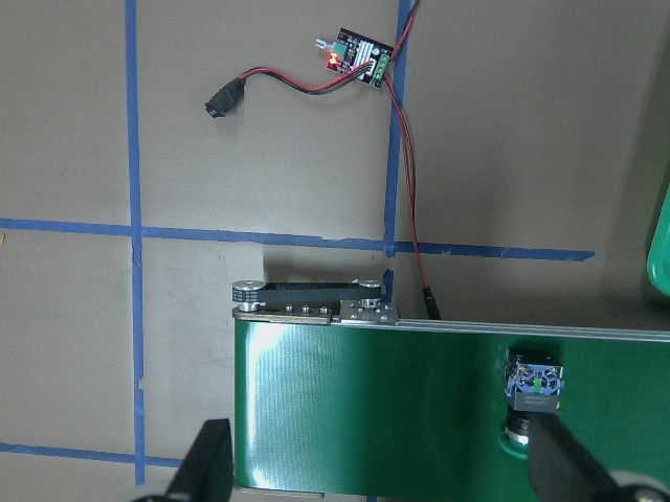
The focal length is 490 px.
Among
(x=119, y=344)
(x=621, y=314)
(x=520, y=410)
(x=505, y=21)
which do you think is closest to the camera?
(x=520, y=410)

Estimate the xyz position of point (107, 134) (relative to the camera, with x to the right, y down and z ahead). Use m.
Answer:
(-0.212, -0.109, 0.447)

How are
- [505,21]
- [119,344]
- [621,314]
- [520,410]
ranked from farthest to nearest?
[119,344]
[621,314]
[505,21]
[520,410]

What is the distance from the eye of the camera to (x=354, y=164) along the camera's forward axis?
17.27 inches

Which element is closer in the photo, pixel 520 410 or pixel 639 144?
pixel 520 410

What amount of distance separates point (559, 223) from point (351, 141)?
0.659ft

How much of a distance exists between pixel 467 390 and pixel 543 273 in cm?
13.5

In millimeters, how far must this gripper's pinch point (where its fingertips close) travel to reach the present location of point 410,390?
244

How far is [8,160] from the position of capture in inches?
17.96

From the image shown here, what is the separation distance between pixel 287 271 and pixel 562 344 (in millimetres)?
243

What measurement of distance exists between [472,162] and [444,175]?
0.03m

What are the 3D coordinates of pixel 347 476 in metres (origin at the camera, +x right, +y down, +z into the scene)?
(0.008, 0.188, 0.408)

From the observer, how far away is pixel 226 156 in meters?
0.44

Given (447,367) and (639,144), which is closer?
(447,367)

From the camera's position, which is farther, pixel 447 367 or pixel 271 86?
pixel 271 86

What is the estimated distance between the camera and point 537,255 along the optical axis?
44.1 centimetres

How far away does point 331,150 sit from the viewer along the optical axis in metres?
0.44

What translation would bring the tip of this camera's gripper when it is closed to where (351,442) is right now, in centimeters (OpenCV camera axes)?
(-0.1, 10.1, 24.3)

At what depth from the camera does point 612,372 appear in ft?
1.25

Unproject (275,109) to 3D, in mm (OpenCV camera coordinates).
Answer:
(-56, -129, 435)

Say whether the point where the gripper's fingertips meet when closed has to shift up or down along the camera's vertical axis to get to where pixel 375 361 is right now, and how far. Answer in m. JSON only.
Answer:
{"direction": "down", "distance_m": 0.030}

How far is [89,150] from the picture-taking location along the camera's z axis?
45.0 cm

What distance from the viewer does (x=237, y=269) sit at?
461mm

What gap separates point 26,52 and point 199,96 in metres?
0.16

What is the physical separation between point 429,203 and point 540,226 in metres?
0.10

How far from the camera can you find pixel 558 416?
1.282 ft

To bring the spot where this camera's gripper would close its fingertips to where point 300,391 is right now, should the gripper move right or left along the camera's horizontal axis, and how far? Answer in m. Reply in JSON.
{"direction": "left", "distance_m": 0.043}
